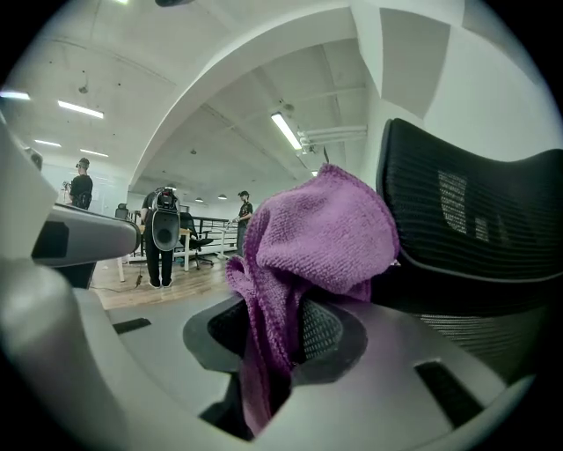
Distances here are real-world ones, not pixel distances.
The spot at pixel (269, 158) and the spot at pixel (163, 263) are 3.98 m apart.
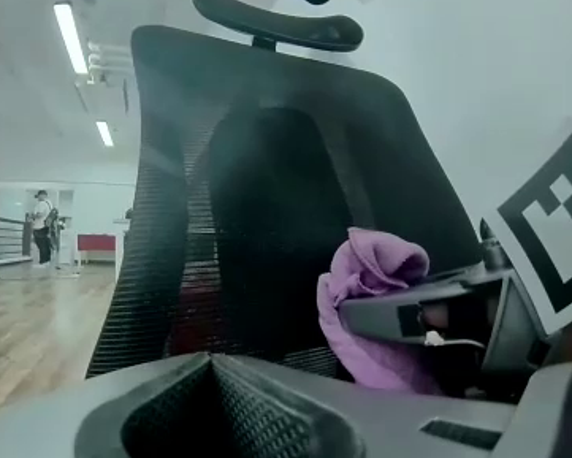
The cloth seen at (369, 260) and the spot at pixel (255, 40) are 0.42 m apart.
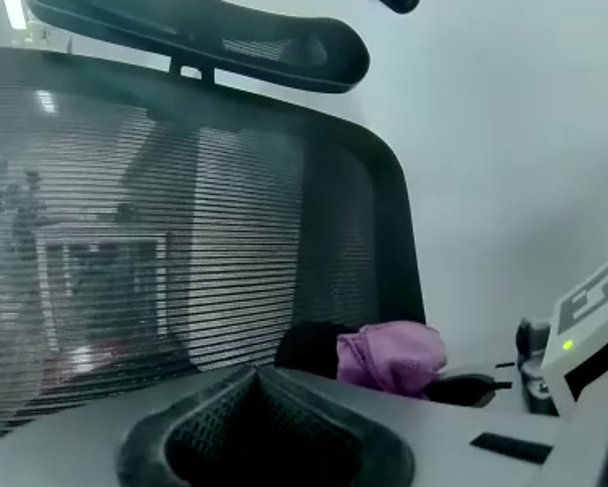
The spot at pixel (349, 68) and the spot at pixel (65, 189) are 0.30 m apart.
